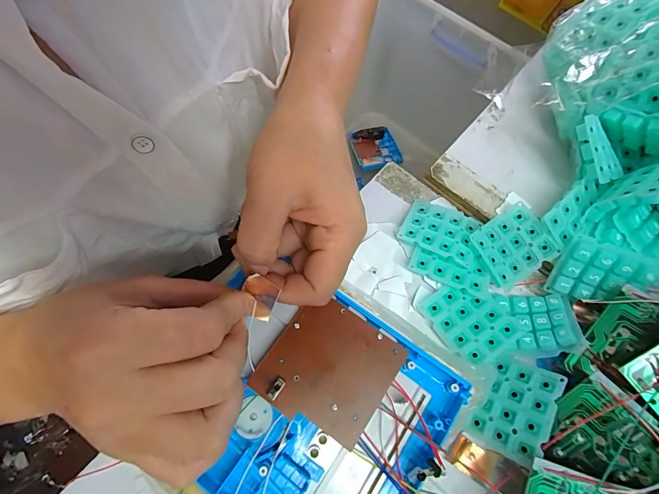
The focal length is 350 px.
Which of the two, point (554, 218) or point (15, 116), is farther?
point (554, 218)

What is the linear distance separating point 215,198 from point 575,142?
300 mm

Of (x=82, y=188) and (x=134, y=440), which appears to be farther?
(x=82, y=188)

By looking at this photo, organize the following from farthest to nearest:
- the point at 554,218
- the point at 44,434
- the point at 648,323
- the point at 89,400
the point at 44,434 > the point at 554,218 > the point at 648,323 > the point at 89,400

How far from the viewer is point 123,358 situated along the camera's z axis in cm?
13.8

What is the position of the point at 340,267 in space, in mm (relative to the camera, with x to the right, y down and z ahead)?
(6, 11, 193)

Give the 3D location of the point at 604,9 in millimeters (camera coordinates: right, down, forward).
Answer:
(219, -190, 278)

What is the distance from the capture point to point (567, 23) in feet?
0.969

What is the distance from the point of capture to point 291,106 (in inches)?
7.48

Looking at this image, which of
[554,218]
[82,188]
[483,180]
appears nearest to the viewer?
[82,188]

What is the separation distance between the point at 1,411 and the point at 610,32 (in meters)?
0.464

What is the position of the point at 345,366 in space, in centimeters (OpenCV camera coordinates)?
(1.0, 7.5, 21.8)

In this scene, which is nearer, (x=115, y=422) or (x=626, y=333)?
(x=115, y=422)

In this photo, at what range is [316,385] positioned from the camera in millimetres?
213

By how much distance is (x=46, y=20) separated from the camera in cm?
14.7

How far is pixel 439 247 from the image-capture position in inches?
10.64

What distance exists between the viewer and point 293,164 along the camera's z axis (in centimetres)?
17.9

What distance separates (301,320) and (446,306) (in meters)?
0.113

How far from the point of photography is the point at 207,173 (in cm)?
22.2

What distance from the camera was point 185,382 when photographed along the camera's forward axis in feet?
0.488

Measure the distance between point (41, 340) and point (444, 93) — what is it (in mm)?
955

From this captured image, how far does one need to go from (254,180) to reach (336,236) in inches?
2.06

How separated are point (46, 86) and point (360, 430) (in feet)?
0.778
